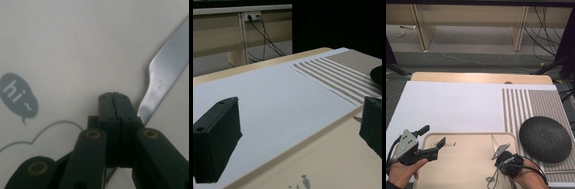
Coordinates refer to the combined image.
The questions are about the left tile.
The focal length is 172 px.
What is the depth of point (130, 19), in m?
0.12
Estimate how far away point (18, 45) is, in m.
0.11
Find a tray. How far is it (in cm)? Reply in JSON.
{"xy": [49, 40], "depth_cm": 11.2}
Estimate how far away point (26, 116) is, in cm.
10.8
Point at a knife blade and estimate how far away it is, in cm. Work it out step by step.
Location: (175, 59)
Edges: (163, 46), (187, 62)
Size in pixels = √((187 − 163)² + (62 − 46)²) = 29 px
True size ≈ 2.0 cm
Distance from the camera = focal length × true size ÷ size in pixels = 172 × 2.0 ÷ 29 = 11.9 cm
